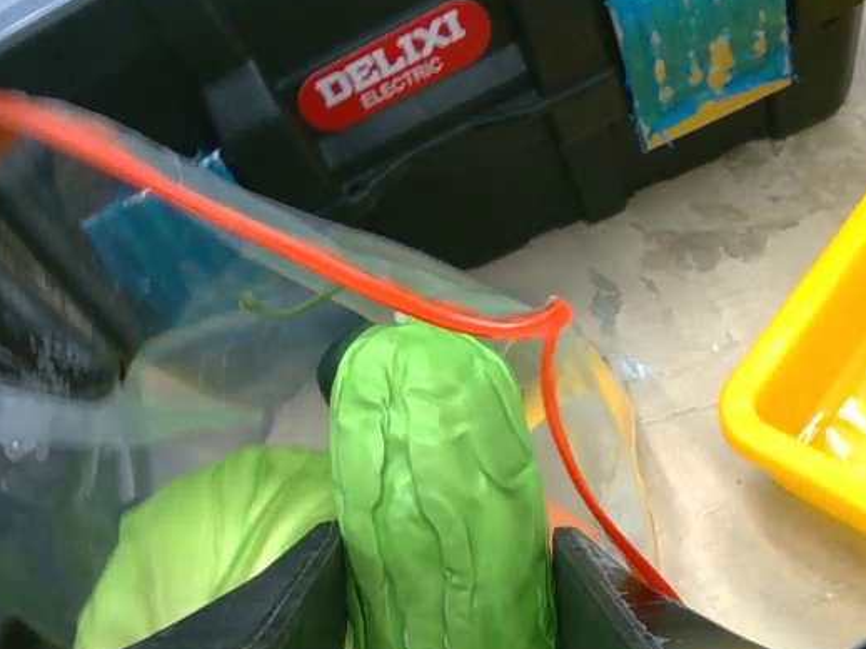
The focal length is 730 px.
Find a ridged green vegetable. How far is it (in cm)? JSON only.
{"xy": [439, 499], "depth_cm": 12.4}
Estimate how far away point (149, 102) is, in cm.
26.8
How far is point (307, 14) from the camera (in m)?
0.26
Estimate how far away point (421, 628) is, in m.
0.12
